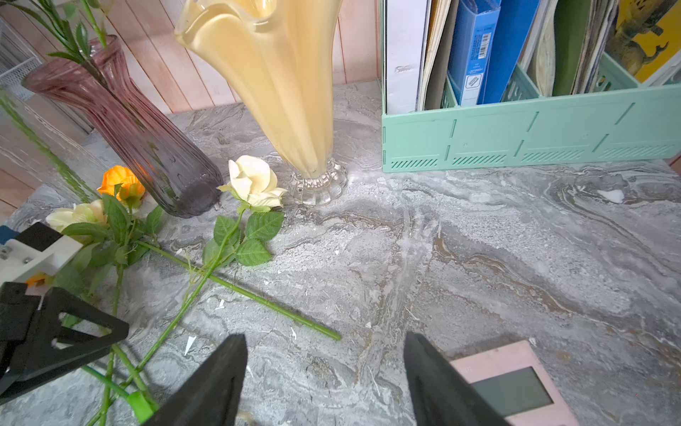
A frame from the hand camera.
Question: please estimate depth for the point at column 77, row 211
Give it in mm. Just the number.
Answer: 385

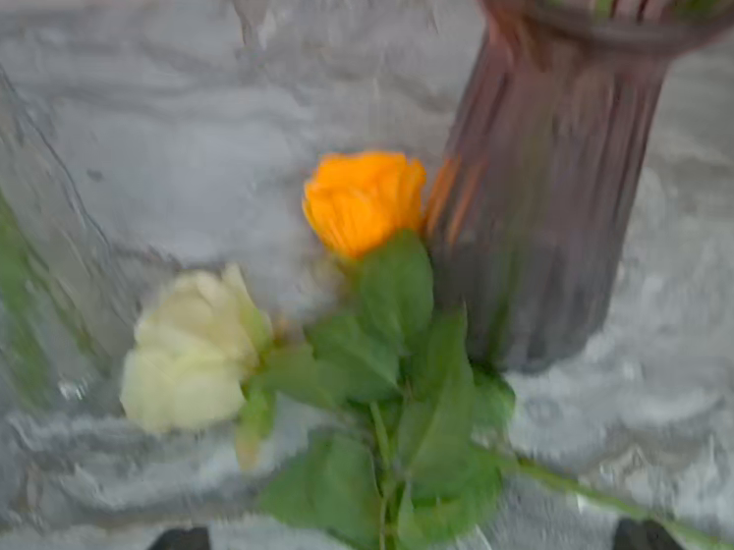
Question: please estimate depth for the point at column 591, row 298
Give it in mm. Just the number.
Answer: 282

